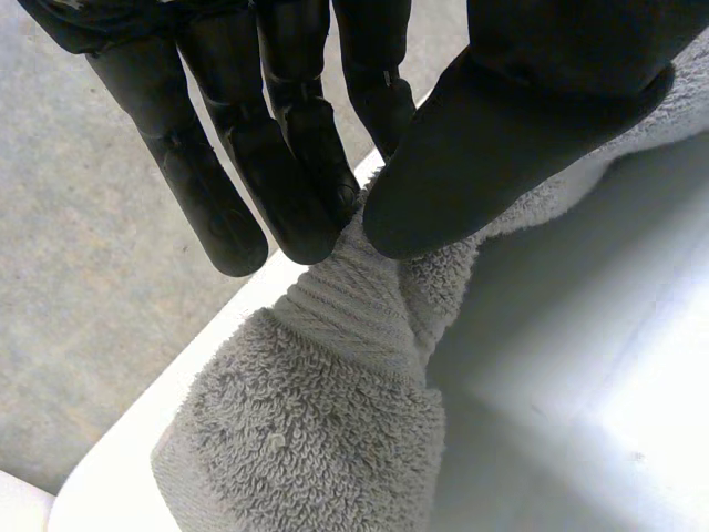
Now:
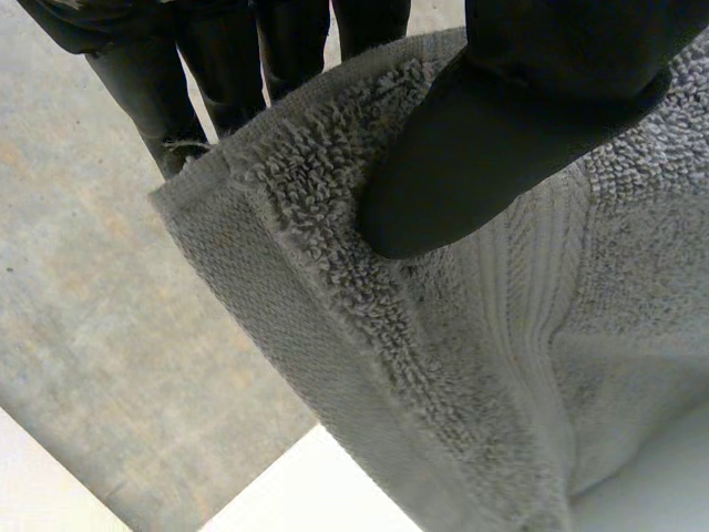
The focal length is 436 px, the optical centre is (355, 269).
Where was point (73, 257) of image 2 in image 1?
out of view
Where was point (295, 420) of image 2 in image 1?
[181, 322]
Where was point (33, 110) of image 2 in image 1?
out of view
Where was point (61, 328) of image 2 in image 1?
out of view
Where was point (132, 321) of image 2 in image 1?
out of view
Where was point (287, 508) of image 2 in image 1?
[172, 409]
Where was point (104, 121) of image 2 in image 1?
out of view
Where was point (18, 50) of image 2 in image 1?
out of view
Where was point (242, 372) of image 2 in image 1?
[103, 274]
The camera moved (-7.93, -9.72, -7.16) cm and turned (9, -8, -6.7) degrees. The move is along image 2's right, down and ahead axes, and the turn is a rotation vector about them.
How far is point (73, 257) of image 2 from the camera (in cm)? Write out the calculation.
Same point in image 1: out of view, so can't triangulate
Depth by eye ≈ 60.6 cm
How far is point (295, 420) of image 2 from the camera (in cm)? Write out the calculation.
Same point in image 1: (181, 322)
Lens distortion: small
Without the rotation = (181, 322) rotated by (-9, 8, 6.7) degrees = (236, 372)
Disparity in x = 236 − 295 = -59 px
Pixels from centre = 236 − 355 = -119 px
Depth = (focal length × move right − pixels from centre × move ahead) / disparity = (436 × (-7.93) − (-119) × (-7.16)) / (-59) = (-3457.48 − 852.04) / (-59) = -4309.52 / (-59) = 73.0 cm
